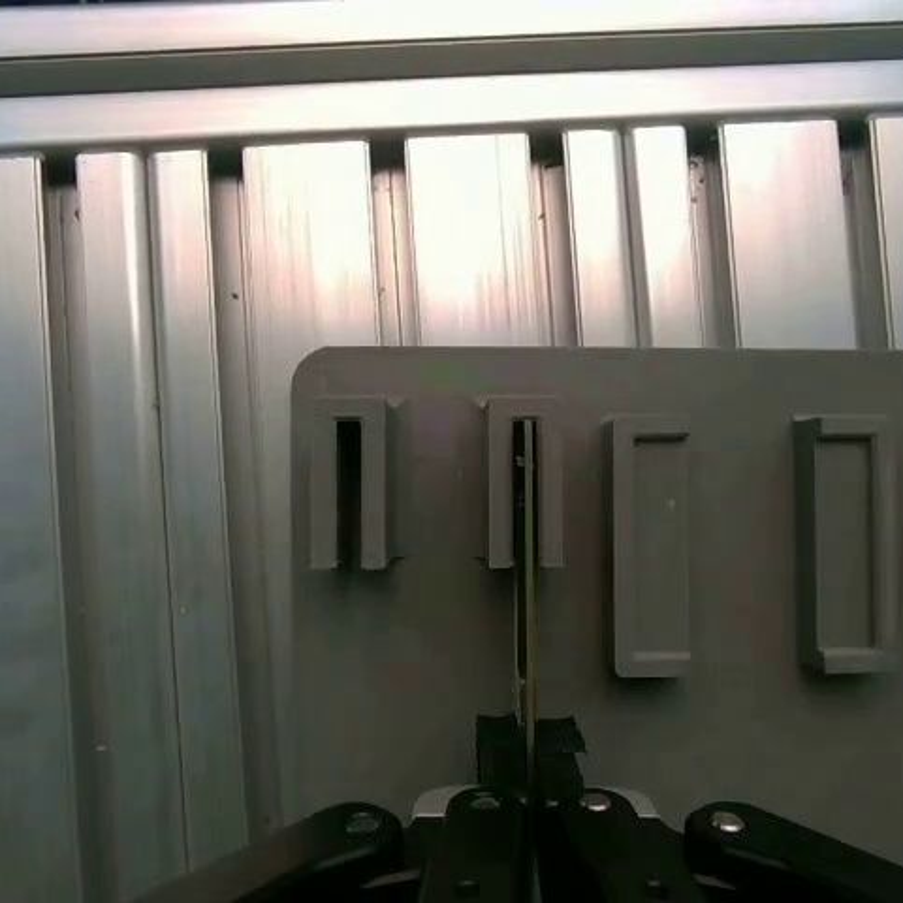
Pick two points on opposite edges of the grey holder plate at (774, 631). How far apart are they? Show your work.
Physical size ≈ 10.9 cm
Edge pixels: (684, 814), (690, 353)
Size in the image = √((690 − 684)² + (814 − 353)²) = 461 px
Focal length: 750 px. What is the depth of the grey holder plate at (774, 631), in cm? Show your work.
Distance = focal length × physical size ÷ size in the image = 750 × 10.9 ÷ 461 = 17.7 cm
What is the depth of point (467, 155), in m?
0.185
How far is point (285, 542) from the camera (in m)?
0.179
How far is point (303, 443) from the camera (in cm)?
16.1
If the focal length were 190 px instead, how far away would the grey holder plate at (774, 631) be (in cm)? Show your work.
Distance = focal length × physical size ÷ size in the image = 190 × 10.9 ÷ 461 = 4.5 cm
